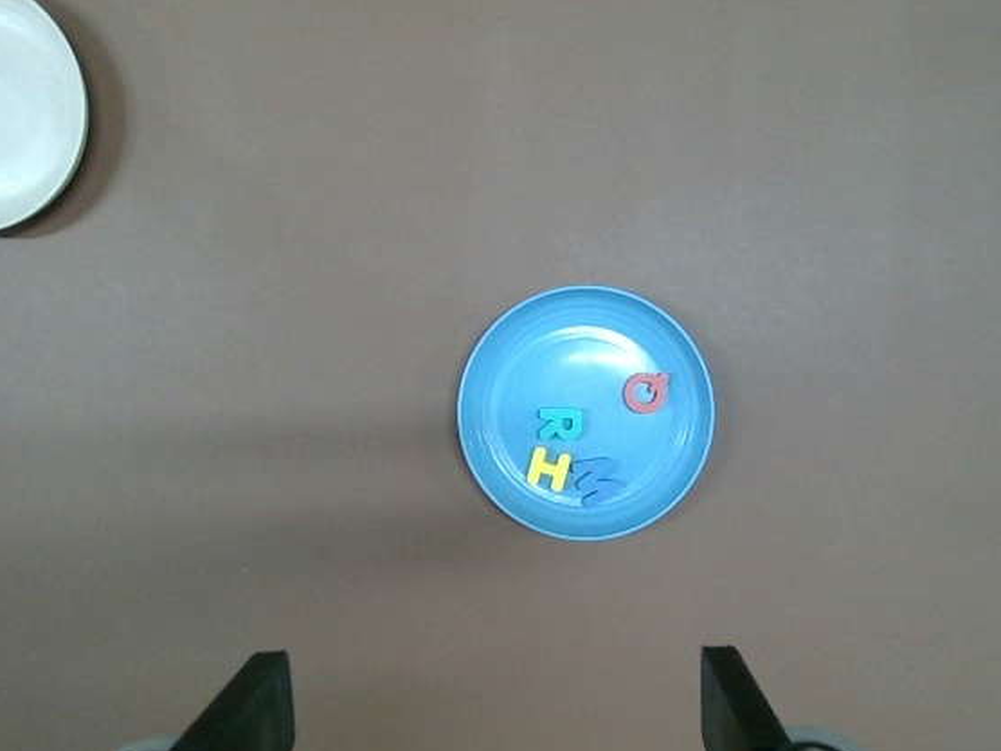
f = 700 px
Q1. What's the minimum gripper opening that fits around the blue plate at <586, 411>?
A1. 19.8 cm

